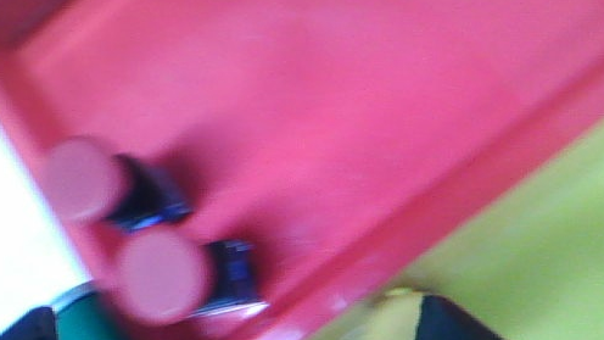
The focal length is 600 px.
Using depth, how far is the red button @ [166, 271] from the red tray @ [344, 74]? Around 0.138 metres, point to point.
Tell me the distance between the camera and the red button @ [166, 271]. Roughly 0.223 metres from the viewpoint.
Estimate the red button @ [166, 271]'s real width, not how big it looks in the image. Close to 0.037 metres.
